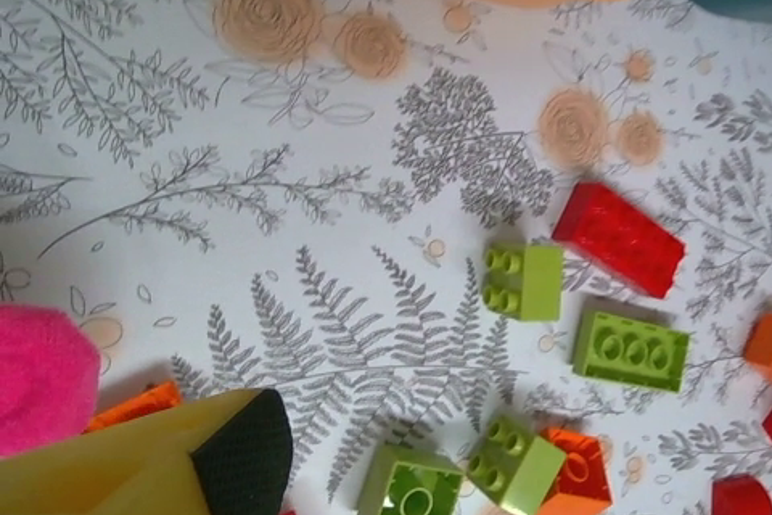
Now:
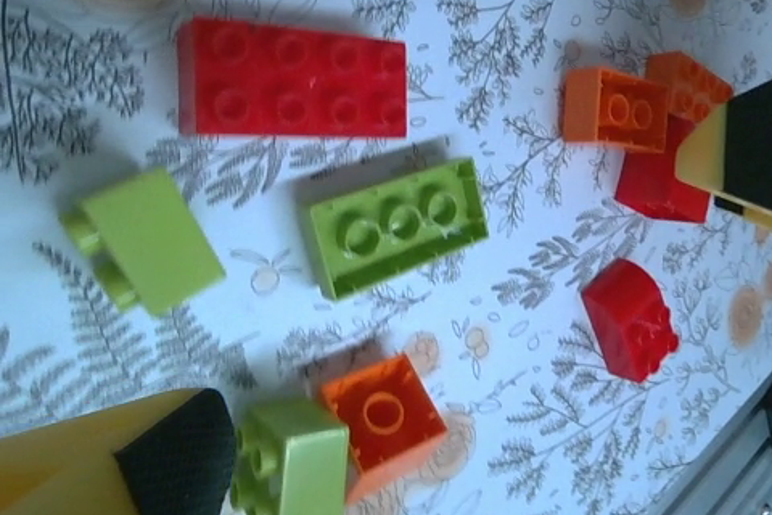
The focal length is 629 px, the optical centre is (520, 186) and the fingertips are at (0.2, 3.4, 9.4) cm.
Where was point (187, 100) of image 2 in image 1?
[569, 221]
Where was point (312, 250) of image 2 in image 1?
[581, 340]
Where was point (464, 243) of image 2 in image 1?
[662, 388]
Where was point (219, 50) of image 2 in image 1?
[603, 203]
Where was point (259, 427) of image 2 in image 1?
[512, 425]
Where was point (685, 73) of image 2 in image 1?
out of view
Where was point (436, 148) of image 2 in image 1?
[666, 319]
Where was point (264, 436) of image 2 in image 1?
[517, 431]
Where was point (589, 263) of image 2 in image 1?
[727, 462]
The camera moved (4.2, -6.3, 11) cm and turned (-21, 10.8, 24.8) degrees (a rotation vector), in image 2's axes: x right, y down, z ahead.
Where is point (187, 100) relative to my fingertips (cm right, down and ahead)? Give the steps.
Match in image 1: (569, 221)
Lens distortion: small
With the camera's turn undone = (569, 221) rotated by (21, -10.8, -24.8) degrees = (411, -9)
Parallax in x = 411 − 187 = 224 px
Pixels from centre = 411 − 520 = -109 px
Depth = (focal length × move right − pixels from centre × move ahead) / parallax = (629 × 4.2 − (-109) × 11) / 224 = (2641.8 − (-1199)) / 224 = 3840.8 / 224 = 17.1 cm
Right of the camera = (x − centre x) × depth / focal length = (187 − 520) × 17.1 / 629 = -9.1 cm
Down from the camera = (y − centre y) × depth / focal length = (100 − 186) × 17.1 / 629 = -2.3 cm
From the fingertips = (right, down, depth) − fingertips = (-9.1, -2.3, 17.1) − (0.2, 3.4, 9.4) = (-9.3, -5.7, 7.7) cm
Is that point where the fingertips would close? no
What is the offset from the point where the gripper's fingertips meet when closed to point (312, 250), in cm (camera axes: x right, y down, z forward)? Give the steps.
Match in image 1: (581, 340)
Lens distortion: small
With the camera's turn undone = (581, 340) rotated by (21, -10.8, -24.8) degrees = (473, 99)
Parallax in x = 473 − 312 = 161 px
Pixels from centre = 473 − 520 = -47 px
Depth = (focal length × move right − pixels from centre × move ahead) / parallax = (629 × 4.2 − (-47) × 11) / 161 = (2641.8 − (-517)) / 161 = 3158.8 / 161 = 19.6 cm
Right of the camera = (x − centre x) × depth / focal length = (312 − 520) × 19.6 / 629 = -6.5 cm
Down from the camera = (y − centre y) × depth / focal length = (250 − 186) × 19.6 / 629 = 2.0 cm
From the fingertips = (right, down, depth) − fingertips = (-6.5, 2.0, 19.6) − (0.2, 3.4, 9.4) = (-6.7, -1.4, 10.2) cm
Is that point where the fingertips would close? no
